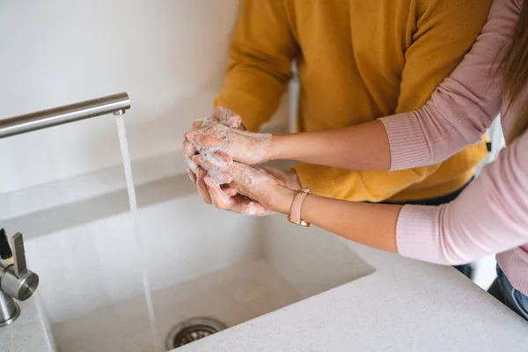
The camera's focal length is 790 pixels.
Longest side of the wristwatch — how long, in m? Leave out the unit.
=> 0.06
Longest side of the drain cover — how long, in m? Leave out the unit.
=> 0.11
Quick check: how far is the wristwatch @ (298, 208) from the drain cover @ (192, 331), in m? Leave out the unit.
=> 0.41
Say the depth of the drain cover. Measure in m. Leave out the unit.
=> 1.49
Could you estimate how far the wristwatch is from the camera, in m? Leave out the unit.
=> 1.22
